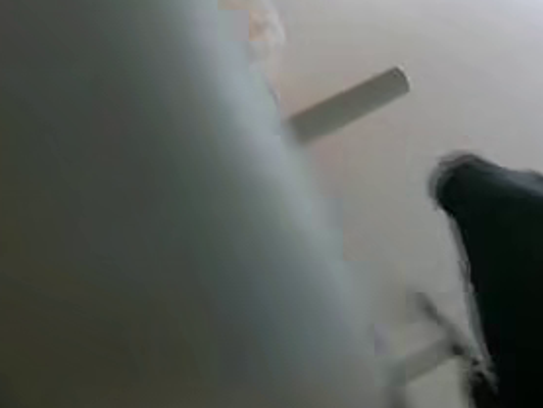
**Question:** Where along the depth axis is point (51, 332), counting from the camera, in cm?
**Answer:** roughly 6.1 cm

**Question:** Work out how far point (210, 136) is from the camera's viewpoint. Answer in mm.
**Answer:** roughly 60 mm

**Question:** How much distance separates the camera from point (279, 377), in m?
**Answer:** roughly 0.063 m

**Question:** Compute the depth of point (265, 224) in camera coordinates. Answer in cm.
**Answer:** roughly 6.2 cm

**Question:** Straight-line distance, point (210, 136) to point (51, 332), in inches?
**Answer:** roughly 0.7 in

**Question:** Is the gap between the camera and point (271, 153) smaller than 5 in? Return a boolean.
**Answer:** true

